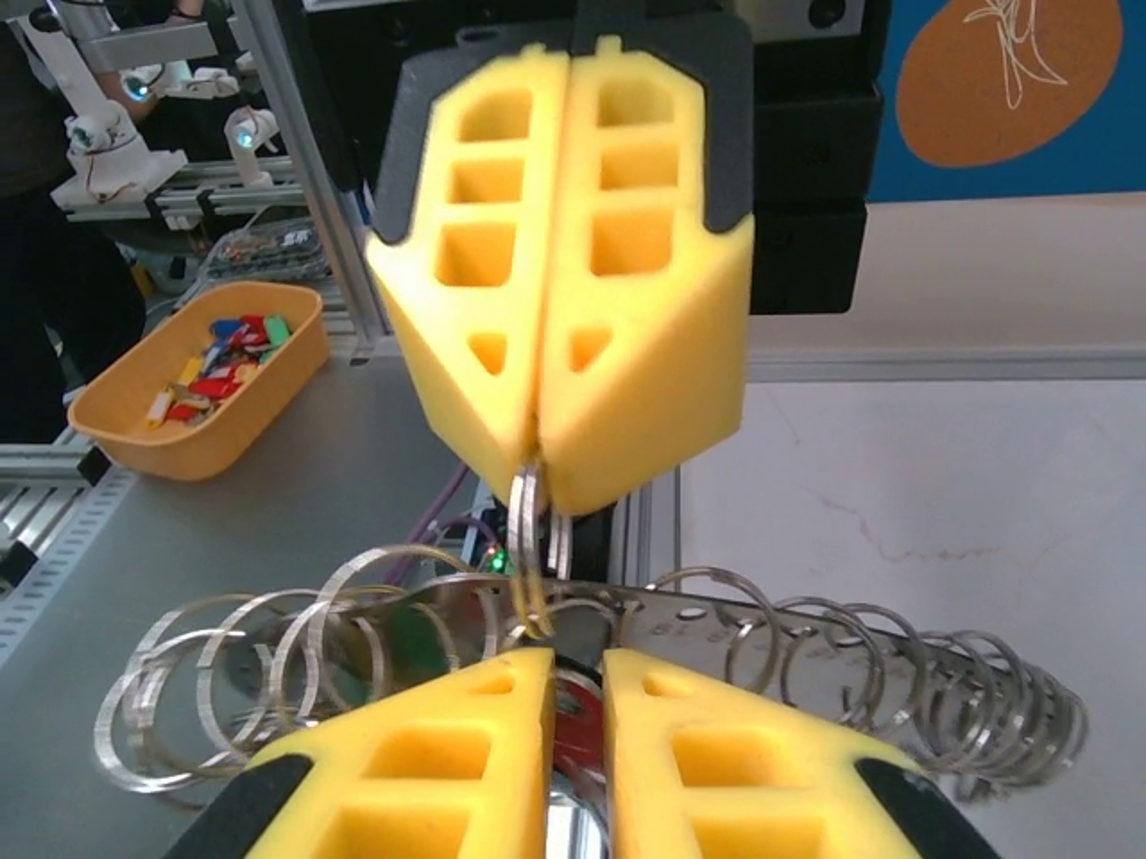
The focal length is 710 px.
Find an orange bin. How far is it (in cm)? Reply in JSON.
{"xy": [110, 412], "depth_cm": 67.2}
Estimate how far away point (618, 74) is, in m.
0.097
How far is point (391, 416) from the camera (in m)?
0.691
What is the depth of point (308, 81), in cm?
12.9
